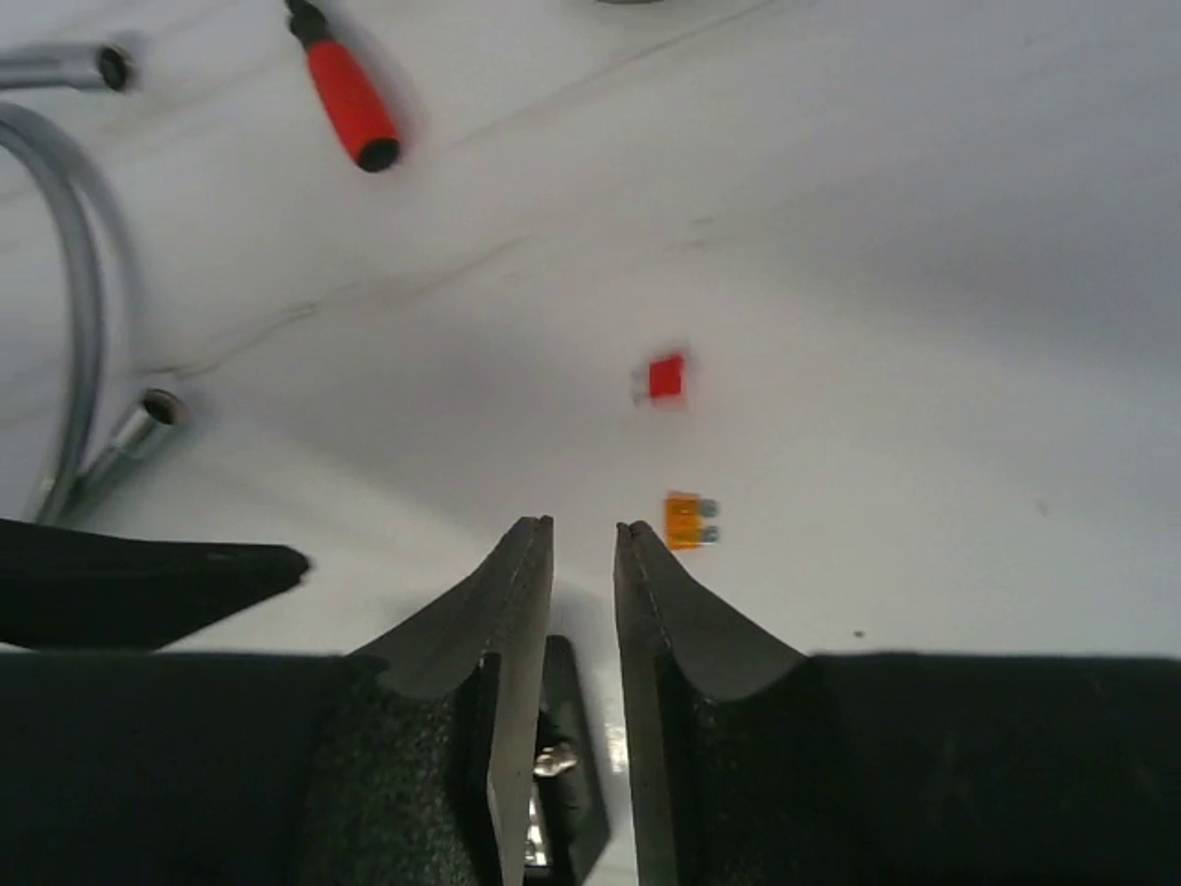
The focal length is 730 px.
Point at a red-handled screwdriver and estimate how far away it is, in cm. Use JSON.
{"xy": [362, 124], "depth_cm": 28.3}
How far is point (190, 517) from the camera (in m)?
0.355
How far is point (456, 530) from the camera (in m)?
0.300
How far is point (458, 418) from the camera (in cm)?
29.7
